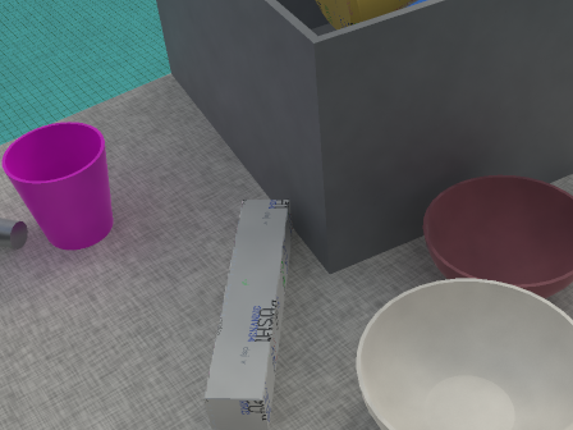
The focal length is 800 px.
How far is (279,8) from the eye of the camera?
0.590m

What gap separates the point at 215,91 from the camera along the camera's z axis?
0.817 meters

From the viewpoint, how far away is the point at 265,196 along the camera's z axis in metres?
0.777

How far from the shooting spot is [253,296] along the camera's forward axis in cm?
62.3

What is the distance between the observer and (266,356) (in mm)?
576

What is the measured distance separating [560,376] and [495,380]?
47 millimetres

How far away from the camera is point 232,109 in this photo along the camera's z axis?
784mm

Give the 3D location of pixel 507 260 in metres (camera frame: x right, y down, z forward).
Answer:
(0.187, 0.039, 0.677)

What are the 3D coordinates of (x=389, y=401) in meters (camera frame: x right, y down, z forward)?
(0.073, 0.133, 0.563)

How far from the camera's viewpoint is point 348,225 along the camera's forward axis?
66.4cm

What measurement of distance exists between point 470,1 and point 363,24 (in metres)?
0.087

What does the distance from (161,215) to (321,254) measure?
0.570 ft

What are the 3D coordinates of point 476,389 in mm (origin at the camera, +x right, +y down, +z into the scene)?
(139, 128, 579)

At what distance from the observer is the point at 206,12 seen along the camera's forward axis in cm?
74.8

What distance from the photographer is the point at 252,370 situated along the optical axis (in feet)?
1.859
